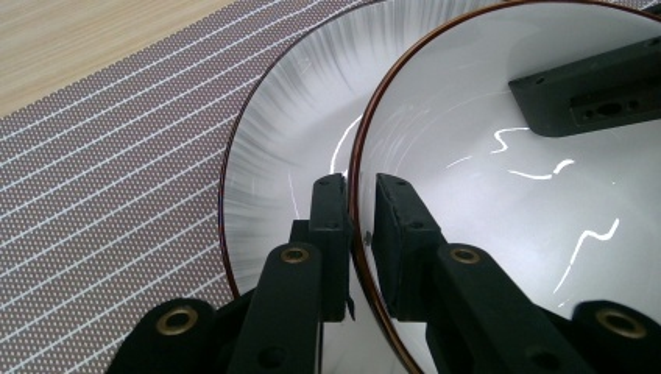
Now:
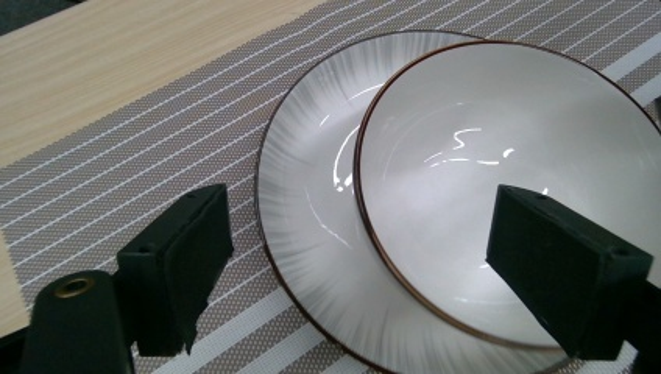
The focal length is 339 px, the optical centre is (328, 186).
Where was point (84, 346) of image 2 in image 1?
on the gripper
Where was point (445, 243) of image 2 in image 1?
hidden
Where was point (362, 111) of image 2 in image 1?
[367, 96]
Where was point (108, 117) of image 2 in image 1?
[44, 100]
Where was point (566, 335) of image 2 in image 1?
on the gripper
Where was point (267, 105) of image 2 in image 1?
[245, 87]
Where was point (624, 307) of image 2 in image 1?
on the gripper
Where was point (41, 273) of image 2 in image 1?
out of view
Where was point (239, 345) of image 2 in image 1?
out of view
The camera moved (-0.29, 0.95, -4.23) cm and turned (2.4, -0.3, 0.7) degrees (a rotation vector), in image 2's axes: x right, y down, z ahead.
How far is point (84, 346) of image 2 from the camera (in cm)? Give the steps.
In image 1: it moves with the camera, so can't triangulate
Estimated depth ≈ 4.8 cm
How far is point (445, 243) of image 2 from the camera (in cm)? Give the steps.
In image 1: hidden, so can't triangulate
Estimated depth ≈ 17.7 cm
